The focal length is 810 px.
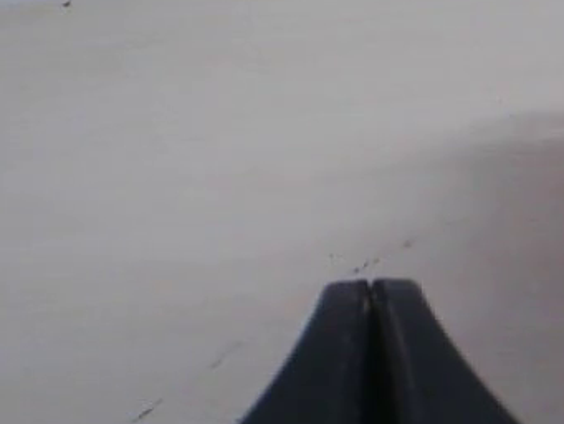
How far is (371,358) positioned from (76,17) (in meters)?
0.604

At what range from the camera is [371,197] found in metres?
0.414

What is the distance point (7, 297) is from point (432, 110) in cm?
24.4

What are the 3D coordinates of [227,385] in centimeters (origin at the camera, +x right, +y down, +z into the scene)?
(-2.1, 6.8, 33.8)

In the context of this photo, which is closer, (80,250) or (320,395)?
(320,395)

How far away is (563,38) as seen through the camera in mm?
510

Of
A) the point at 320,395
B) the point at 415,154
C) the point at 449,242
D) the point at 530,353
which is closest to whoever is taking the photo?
the point at 320,395

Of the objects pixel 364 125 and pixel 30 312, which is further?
pixel 364 125

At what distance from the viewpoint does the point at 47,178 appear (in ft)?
1.577

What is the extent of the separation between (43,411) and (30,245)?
0.112 meters

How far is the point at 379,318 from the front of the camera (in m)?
0.104

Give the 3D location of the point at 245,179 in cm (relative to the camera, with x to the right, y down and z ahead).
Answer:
(-2.0, -1.8, 44.6)

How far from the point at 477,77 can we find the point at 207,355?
0.247 metres

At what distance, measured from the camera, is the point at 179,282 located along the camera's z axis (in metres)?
0.391

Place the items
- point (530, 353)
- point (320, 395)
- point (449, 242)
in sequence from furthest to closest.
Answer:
point (449, 242) > point (530, 353) > point (320, 395)

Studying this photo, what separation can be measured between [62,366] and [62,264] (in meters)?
0.068

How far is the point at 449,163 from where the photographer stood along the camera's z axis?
0.426 meters

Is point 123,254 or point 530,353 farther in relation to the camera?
point 123,254

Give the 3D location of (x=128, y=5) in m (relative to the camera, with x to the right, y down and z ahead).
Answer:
(-0.123, -0.165, 0.654)

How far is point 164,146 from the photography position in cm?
48.4

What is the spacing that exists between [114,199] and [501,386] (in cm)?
24.2

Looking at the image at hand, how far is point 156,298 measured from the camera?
15.17 inches

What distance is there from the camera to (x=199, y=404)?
0.334 m
